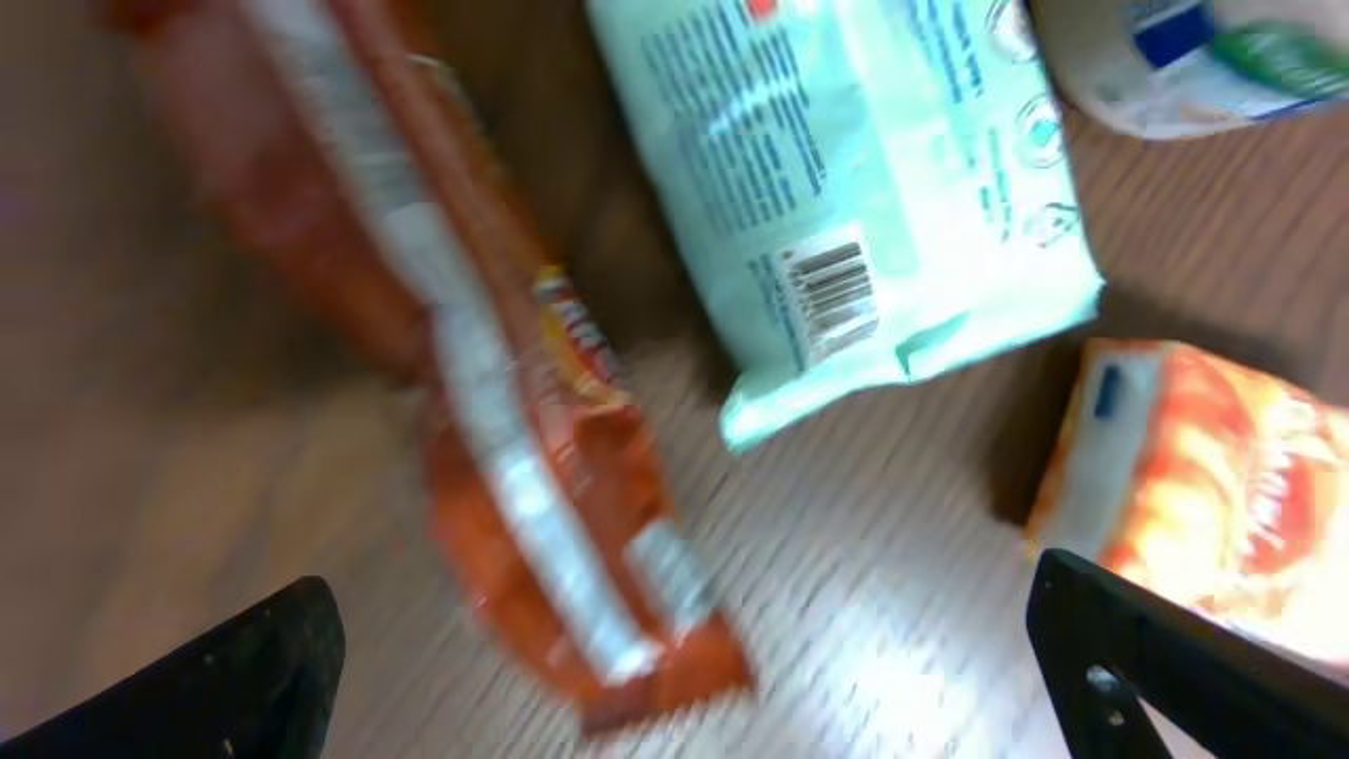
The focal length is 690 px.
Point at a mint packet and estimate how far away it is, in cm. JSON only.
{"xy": [846, 146], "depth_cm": 12.9}
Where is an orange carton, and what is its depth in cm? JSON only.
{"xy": [1221, 517], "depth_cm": 14.1}
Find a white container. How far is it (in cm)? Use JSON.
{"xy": [1202, 51], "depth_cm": 11.9}
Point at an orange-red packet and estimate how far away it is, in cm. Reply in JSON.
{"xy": [485, 422], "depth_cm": 10.9}
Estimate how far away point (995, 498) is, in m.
0.166
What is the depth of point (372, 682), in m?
0.153
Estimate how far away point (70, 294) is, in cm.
13.8
